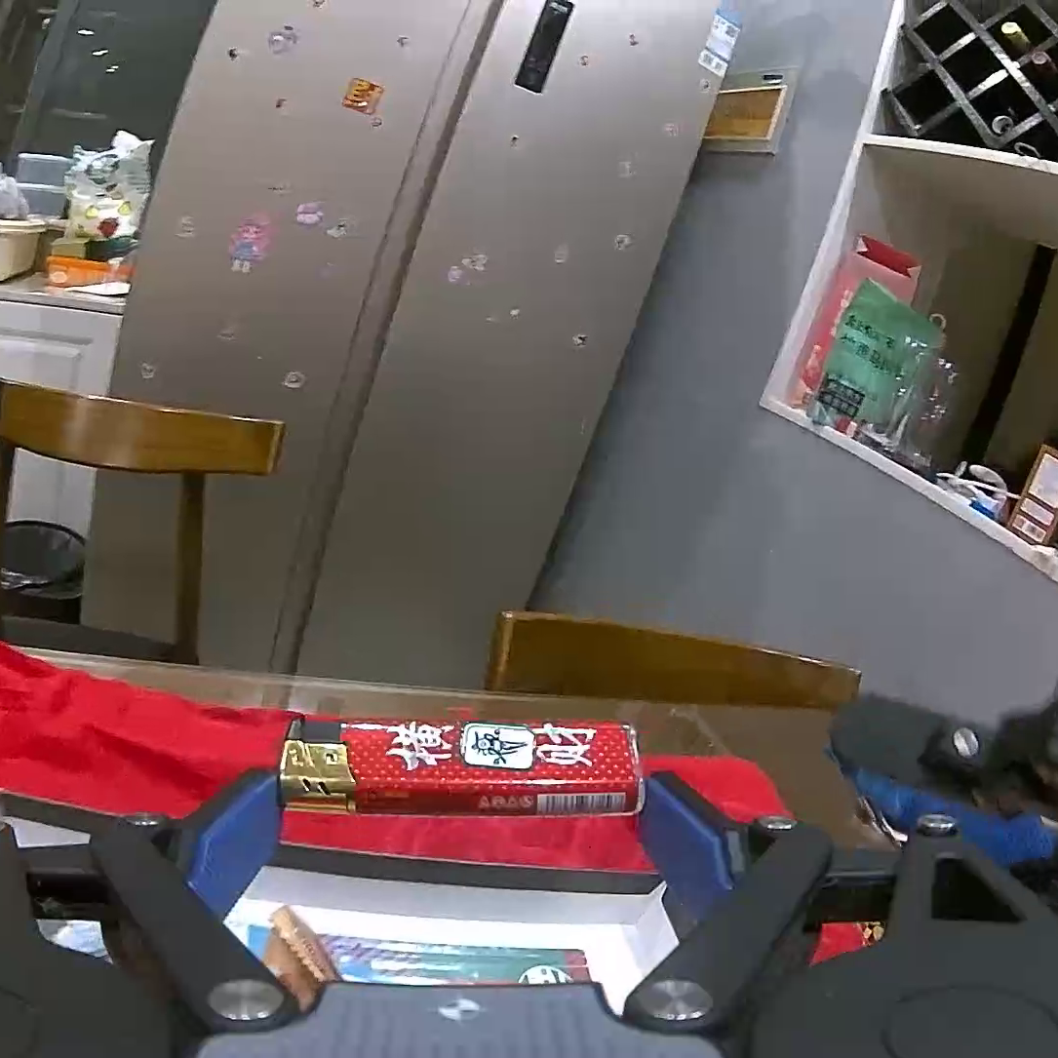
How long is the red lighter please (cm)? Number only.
7.1

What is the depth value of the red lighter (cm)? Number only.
14.0

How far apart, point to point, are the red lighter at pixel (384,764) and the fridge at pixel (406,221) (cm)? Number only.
121.2

